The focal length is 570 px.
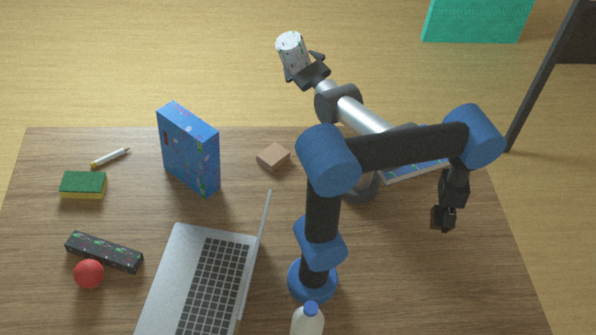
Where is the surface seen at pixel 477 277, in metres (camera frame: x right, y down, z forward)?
(0.451, 0.277, 1.430)

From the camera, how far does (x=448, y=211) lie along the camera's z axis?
4.216ft

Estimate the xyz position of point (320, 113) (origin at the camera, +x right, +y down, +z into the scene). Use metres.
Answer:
(0.060, -0.146, 1.540)

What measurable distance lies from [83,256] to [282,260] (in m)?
0.480

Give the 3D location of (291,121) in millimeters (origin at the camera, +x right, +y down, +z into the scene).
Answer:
(-29, -221, 2741)

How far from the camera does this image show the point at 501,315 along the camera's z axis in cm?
136.5

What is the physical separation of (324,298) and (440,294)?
0.293m

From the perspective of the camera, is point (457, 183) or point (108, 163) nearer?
point (457, 183)

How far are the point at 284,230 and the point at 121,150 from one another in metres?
0.517

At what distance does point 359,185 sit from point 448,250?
0.285 m

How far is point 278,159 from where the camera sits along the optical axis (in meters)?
1.602

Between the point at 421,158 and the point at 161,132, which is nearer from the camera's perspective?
the point at 421,158

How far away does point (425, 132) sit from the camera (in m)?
1.084

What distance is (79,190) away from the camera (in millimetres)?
1468

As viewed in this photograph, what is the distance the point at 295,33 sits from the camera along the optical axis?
1622 mm

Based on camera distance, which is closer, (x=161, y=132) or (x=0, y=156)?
(x=161, y=132)

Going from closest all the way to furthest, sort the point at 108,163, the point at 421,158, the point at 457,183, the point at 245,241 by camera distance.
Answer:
the point at 421,158, the point at 457,183, the point at 245,241, the point at 108,163

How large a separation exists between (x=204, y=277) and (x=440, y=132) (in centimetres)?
64.9

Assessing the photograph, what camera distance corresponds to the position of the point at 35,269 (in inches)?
52.93

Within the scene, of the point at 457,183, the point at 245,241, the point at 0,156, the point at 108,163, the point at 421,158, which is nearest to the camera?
the point at 421,158

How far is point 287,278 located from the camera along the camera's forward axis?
1348 millimetres

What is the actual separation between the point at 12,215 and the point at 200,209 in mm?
469

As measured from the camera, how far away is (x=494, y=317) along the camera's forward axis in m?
1.359
